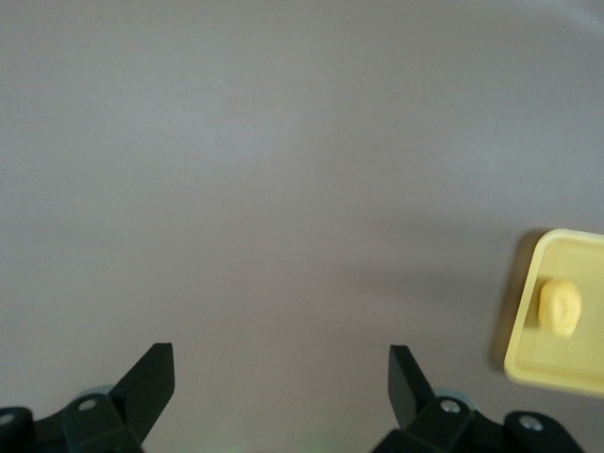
**Question:** Tell me the actual length of the potato. Give it in cm. Just the number.
**Answer:** 9.3

**Question:** depth from camera for the tray
Give it in cm. Just the number.
**Answer:** 60.4

**Question:** How far apart, point to point, are the potato near column 559, row 308 and the tray near column 521, row 326? Give it in cm. Just the number.
**Answer:** 6.3

